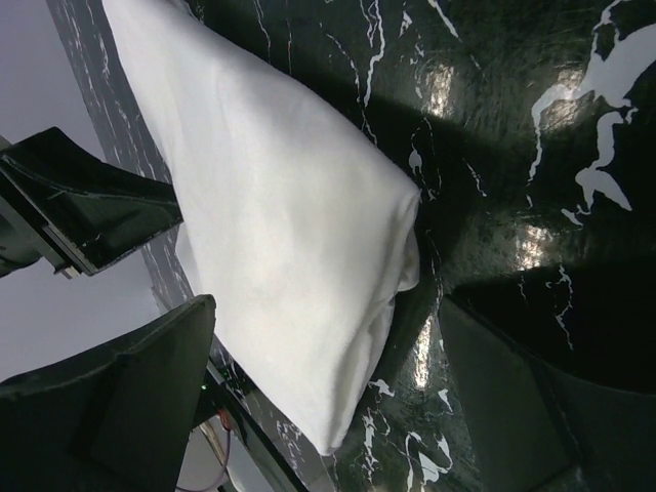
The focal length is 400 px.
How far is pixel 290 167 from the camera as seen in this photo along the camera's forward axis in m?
0.152

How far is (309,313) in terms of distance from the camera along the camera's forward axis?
0.179 metres

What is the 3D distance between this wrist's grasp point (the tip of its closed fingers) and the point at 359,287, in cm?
1.4

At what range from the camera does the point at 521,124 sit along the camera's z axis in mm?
103

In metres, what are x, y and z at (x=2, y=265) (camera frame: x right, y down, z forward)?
(-0.251, 0.012, 0.302)

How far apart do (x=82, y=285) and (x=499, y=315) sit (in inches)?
32.92

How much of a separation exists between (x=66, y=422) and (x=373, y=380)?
17.6 cm

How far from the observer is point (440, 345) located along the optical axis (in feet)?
0.540

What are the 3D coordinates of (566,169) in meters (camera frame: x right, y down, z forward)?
(0.058, -0.020, 0.099)

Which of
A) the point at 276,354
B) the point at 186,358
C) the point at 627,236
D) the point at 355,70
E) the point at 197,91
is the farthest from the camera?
the point at 276,354

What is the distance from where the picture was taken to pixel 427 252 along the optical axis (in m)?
0.149

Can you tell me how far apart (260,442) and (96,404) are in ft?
1.714

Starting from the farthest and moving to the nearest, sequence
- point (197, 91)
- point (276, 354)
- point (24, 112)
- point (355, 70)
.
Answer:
1. point (24, 112)
2. point (276, 354)
3. point (197, 91)
4. point (355, 70)

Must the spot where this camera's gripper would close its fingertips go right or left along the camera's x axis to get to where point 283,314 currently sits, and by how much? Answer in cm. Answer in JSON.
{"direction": "left", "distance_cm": 2.3}

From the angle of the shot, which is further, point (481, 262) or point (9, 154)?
point (9, 154)

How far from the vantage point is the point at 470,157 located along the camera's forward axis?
11.9 centimetres

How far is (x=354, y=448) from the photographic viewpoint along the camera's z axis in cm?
28.7

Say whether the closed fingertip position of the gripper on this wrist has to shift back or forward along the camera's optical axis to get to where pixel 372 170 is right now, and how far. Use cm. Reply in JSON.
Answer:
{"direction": "back", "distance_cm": 2.5}

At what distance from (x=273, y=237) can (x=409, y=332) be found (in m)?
0.074

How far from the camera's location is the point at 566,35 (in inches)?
3.45

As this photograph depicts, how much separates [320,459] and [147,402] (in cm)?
31.0

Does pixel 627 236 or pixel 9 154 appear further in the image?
pixel 9 154

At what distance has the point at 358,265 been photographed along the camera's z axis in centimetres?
14.0

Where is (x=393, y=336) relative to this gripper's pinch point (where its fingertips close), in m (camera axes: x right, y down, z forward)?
(0.031, 0.021, 0.041)

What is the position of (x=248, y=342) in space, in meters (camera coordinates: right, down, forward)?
(-0.055, 0.060, 0.262)

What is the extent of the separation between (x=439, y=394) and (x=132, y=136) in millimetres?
431
